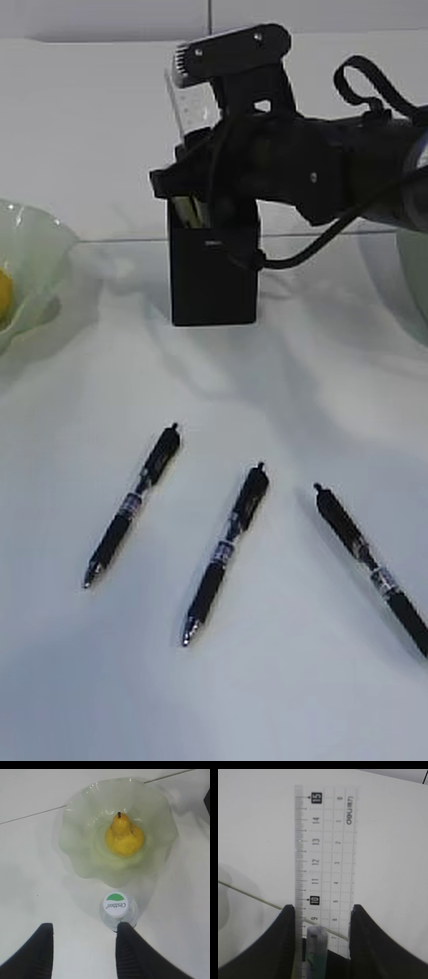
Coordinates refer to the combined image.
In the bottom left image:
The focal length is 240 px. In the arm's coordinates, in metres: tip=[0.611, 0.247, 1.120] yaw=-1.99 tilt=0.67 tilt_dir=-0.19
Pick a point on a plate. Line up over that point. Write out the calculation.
Plate: pixel (79, 851)
Spot straight below the gripper: (113, 945)
Error right in the image ≈ -0.062 m
Error up in the image ≈ 0.180 m
Image right, in the arm's axes = (cos(yaw), sin(yaw)) = (cos(-1.99), sin(-1.99)) = (-0.407, -0.913)
Image up, in the arm's axes = (-sin(yaw), cos(yaw)) = (0.913, -0.407)
Move = error right · image right + error up · image up = -0.062 · (-0.407, -0.913) + 0.180 · (0.913, -0.407) = (0.190, -0.017) m
Goal = tip + move = (0.611, 0.247) + (0.190, -0.017) = (0.801, 0.230) m
Distance to move = √(0.190² + (-0.017)²) = 0.191 m
Lined up to begin with (within 0.02 m)? 0.191 ≥ 0.02, so no
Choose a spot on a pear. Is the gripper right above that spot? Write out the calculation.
Pear: pixel (123, 836)
Spot straight below the gripper: (113, 945)
Error right in the image ≈ 0.026 m
Error up in the image ≈ 0.187 m
Image right, in the arm's axes = (cos(yaw), sin(yaw)) = (cos(-1.99), sin(-1.99)) = (-0.407, -0.913)
Image up, in the arm's axes = (-sin(yaw), cos(yaw)) = (0.913, -0.407)
Move = error right · image right + error up · image up = 0.026 · (-0.407, -0.913) + 0.187 · (0.913, -0.407) = (0.160, -0.100) m
Goal = tip + move = (0.611, 0.247) + (0.160, -0.100) = (0.771, 0.147) m
Distance to move = √(0.160² + (-0.100)²) = 0.189 m
Lined up (within 0.02 m)? 0.189 ≥ 0.02, so no
